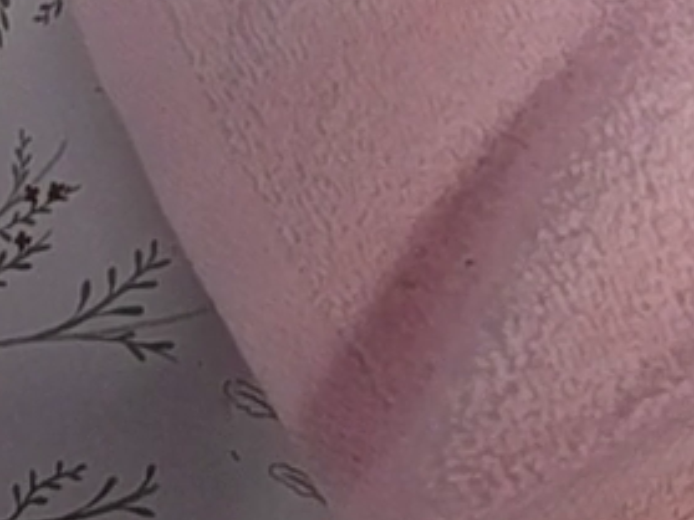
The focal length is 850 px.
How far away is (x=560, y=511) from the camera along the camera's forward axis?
14.1 cm

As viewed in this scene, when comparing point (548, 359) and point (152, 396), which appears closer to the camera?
point (548, 359)

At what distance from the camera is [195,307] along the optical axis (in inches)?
6.51

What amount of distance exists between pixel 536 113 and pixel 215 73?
0.064m

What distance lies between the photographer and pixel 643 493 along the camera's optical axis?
0.138 metres

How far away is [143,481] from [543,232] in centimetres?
9.3

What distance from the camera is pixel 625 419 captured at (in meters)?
0.138

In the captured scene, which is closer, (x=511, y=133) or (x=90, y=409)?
(x=511, y=133)

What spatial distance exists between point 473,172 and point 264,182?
40 millimetres

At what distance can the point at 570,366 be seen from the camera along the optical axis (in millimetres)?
141

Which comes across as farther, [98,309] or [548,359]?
[98,309]

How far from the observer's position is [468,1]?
0.501 ft

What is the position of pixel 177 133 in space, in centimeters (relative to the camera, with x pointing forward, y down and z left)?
(16.7, -2.5, 3.4)

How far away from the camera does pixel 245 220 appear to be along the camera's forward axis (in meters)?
0.162

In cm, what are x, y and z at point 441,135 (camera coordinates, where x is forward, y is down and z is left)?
(15.3, -2.3, -1.7)

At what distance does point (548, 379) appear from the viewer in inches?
5.58

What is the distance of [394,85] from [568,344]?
2.25 inches

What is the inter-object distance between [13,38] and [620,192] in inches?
5.41

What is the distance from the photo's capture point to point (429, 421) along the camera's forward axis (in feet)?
0.487

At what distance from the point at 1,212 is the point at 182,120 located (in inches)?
1.94

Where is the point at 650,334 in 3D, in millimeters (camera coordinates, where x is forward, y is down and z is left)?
(138, 13, -51)
